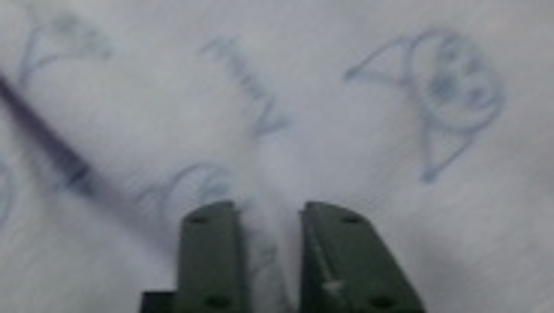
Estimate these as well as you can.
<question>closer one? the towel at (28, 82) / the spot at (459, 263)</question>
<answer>the spot at (459, 263)</answer>
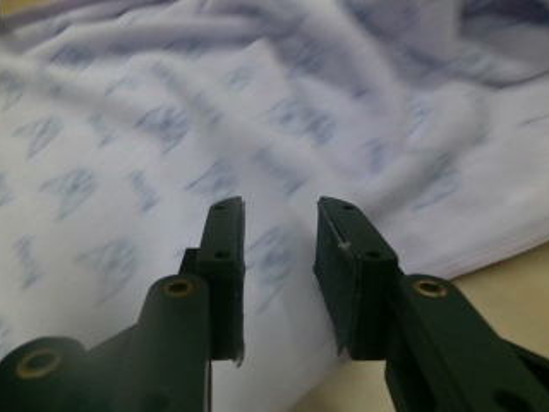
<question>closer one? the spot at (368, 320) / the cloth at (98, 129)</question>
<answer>the spot at (368, 320)</answer>
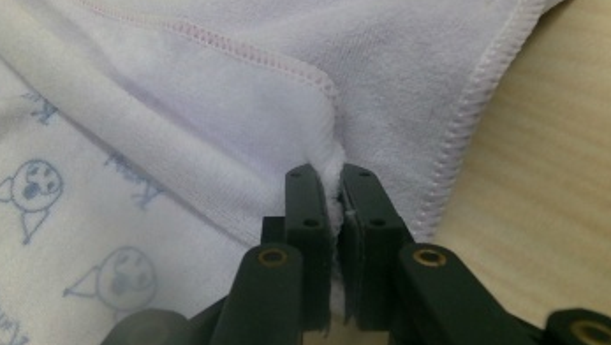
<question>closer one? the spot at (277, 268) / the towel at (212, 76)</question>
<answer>the spot at (277, 268)</answer>
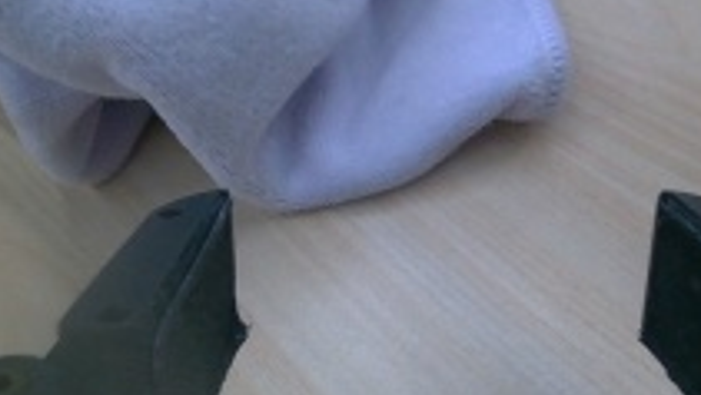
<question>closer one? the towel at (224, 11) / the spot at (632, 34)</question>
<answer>the towel at (224, 11)</answer>
